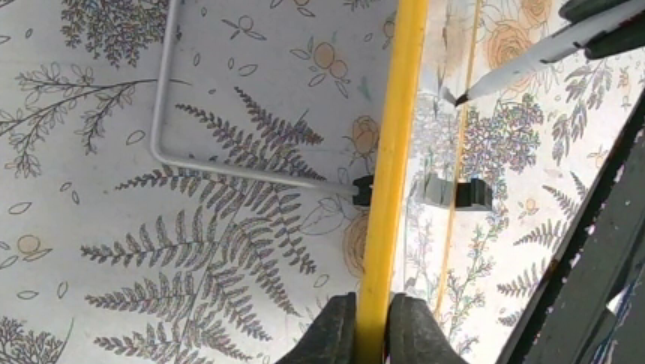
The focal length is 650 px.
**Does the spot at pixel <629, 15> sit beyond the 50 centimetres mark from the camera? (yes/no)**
no

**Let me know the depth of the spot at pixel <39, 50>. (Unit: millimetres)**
Close to 263 millimetres.

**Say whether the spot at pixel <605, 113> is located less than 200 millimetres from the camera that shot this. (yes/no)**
no

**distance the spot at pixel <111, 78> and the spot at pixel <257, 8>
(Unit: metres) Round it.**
~0.07 metres

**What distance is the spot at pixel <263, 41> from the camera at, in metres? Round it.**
Maybe 0.31 metres.

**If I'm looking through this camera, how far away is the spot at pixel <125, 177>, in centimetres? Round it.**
28 centimetres.

